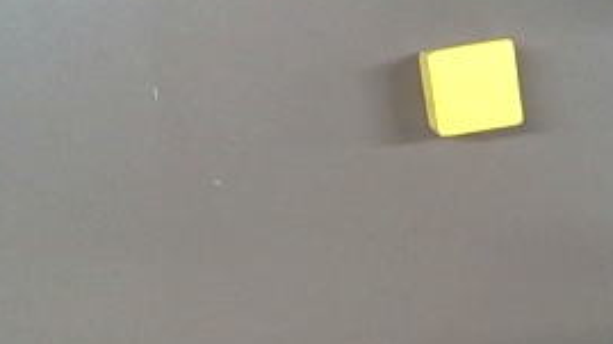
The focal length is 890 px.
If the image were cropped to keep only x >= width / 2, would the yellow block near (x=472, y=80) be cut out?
no
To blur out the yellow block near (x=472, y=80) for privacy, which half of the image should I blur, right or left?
right
